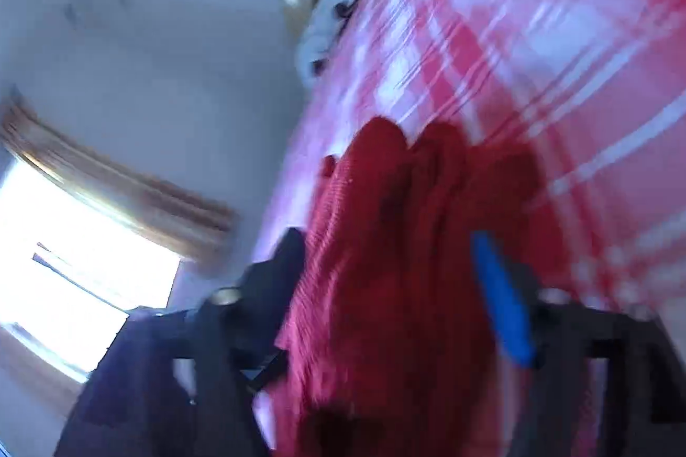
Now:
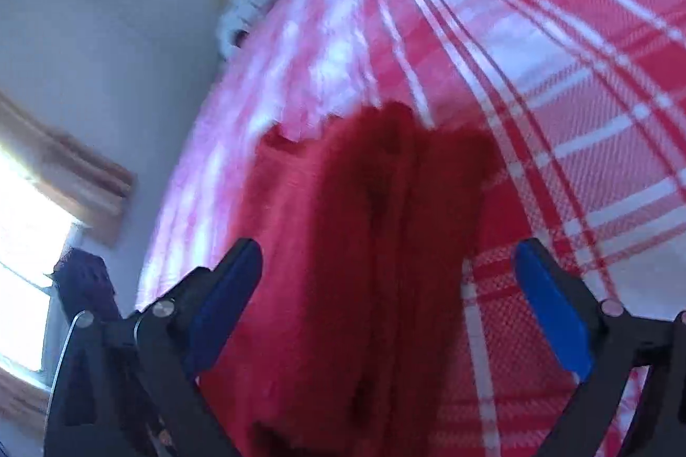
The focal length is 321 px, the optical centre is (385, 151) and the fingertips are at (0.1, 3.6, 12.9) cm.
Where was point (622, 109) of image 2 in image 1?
[673, 93]
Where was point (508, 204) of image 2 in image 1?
[552, 227]
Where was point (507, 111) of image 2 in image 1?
[552, 113]
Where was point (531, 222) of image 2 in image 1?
[576, 249]
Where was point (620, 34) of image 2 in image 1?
out of view
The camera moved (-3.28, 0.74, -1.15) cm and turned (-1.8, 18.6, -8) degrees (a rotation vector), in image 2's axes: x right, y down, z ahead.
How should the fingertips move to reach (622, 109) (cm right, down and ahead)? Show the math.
In image 1: (673, 93)
Lens distortion: too large to triangulate
Depth by eye: about 11.2 cm
Right of the camera: about 10.5 cm
Down from the camera: about -1.8 cm
Offset = (right, down, depth) - fingertips = (10.5, -1.8, 11.2) - (0.1, 3.6, 12.9) = (10.4, -5.4, -1.7) cm
If I closed now, would that point be between the fingertips? no
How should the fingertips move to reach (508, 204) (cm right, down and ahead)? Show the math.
In image 1: (552, 227)
Lens distortion: too large to triangulate
Depth by eye: about 13.3 cm
Right of the camera: about 5.4 cm
Down from the camera: about 2.4 cm
Offset = (right, down, depth) - fingertips = (5.4, 2.4, 13.3) - (0.1, 3.6, 12.9) = (5.3, -1.2, 0.4) cm
If I closed now, would that point be between the fingertips? no
